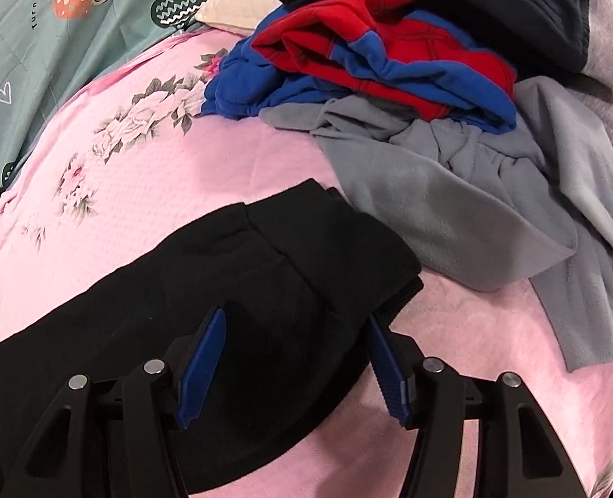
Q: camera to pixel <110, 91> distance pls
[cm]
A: That's 36.2 cm.
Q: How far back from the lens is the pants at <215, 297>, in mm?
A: 135 mm, roughly.
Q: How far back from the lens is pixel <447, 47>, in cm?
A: Around 11.4 cm.
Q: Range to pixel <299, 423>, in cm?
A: Approximately 10.4 cm.
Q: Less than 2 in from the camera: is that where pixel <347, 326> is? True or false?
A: False
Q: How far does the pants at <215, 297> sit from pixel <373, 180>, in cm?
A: My estimate is 10.5 cm.
